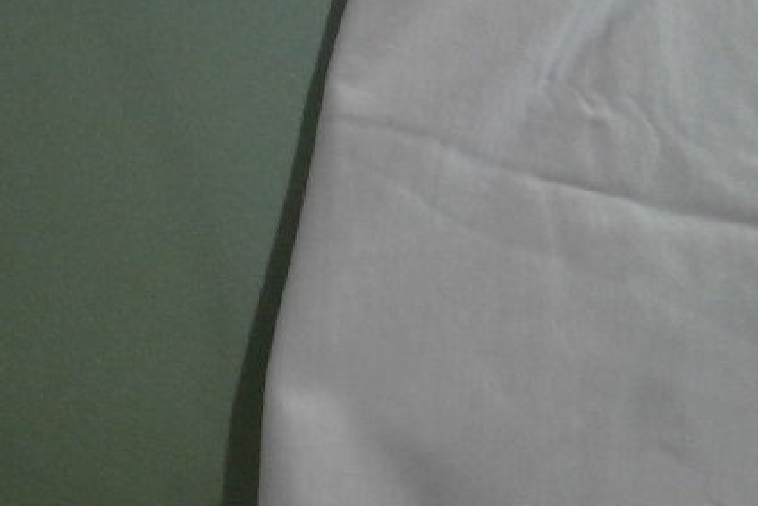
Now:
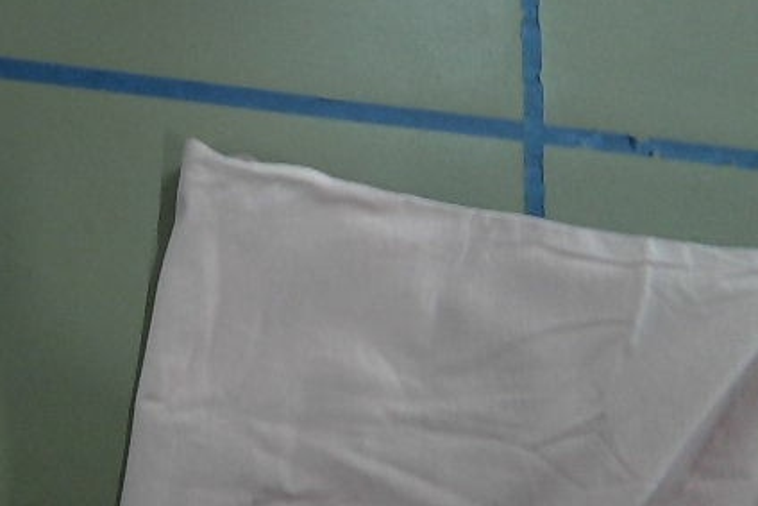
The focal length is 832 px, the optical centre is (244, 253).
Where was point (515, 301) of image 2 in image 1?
out of view
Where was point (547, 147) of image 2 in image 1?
out of view
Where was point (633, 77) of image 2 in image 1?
out of view
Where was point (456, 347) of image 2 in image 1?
out of view
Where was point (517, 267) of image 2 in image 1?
out of view
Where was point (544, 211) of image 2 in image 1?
out of view
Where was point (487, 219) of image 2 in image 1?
out of view
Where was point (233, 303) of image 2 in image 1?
out of view
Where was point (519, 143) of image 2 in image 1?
out of view
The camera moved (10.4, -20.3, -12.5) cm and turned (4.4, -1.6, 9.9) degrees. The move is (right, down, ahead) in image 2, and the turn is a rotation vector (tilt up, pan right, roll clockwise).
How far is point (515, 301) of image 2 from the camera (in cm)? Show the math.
Match in image 1: out of view, so can't triangulate
Depth by eye ≈ 36.9 cm
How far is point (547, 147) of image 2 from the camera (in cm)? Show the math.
Match in image 1: out of view, so can't triangulate
Depth by eye ≈ 38.7 cm
